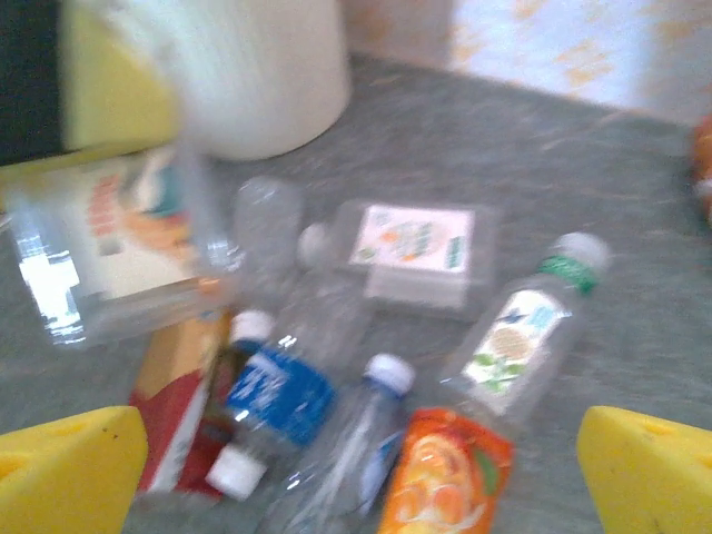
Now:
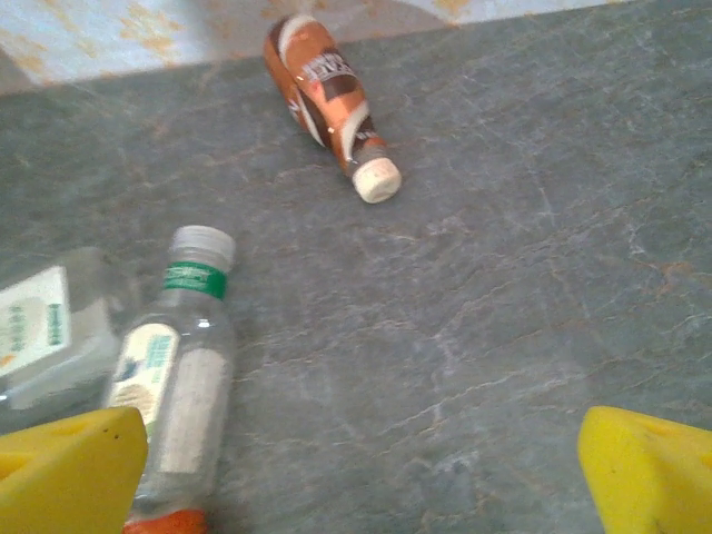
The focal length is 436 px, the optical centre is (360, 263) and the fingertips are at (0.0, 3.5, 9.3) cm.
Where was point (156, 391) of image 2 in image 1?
[532, 344]
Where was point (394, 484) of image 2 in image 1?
out of view
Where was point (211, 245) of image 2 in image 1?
[596, 259]
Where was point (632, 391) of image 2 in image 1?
out of view
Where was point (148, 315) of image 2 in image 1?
[538, 285]
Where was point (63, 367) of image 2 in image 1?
[447, 285]
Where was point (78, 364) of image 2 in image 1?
[460, 289]
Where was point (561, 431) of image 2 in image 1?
out of view
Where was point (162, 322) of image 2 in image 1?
[553, 297]
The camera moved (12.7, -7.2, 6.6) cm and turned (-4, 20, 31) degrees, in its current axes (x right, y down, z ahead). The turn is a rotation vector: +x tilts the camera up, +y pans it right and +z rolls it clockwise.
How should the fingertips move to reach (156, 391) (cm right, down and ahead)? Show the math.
Same point in image 1: (532, 344)
Lens distortion: small
With the camera's turn undone = (532, 344) rotated by (4, -20, -31) degrees = (385, 256)
Shift in x = 385 − 156 = 229 px
Pixels from centre = 385 − 360 = 25 px
Depth = (focal length × move right − pixels from centre × move ahead) ÷ shift = (436 × 12.7 − 25 × 6.6) ÷ 229 = (5537.2 − 165) ÷ 229 = 5372.2 ÷ 229 = 23.5 cm
Right of the camera = (x − centre x) × depth ÷ focal length = (156 − 360) × 23.5 ÷ 436 = -11.0 cm
Down from the camera = (y − centre y) × depth ÷ focal length = (391 − 263) × 23.5 ÷ 436 = 6.9 cm
Offset = (right, down, depth) − fingertips = (-11.0, 6.9, 23.5) − (0.0, 3.5, 9.3) = (-11.0, 3.4, 14.2) cm
Would the fingertips close on that exact spot? no
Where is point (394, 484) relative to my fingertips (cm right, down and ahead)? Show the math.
Same point in image 1: out of view, so can't triangulate
Depth by eye ≈ 24.6 cm
Right of the camera = (x − centre x) × depth ÷ focal length = (394 − 360) × 24.6 ÷ 436 = 1.9 cm
Down from the camera = (y − centre y) × depth ÷ focal length = (484 − 263) × 24.6 ÷ 436 = 12.5 cm
Offset = (right, down, depth) − fingertips = (1.9, 12.5, 24.6) − (0.0, 3.5, 9.3) = (1.9, 9.0, 15.3) cm
Would the fingertips close on that exact spot? no
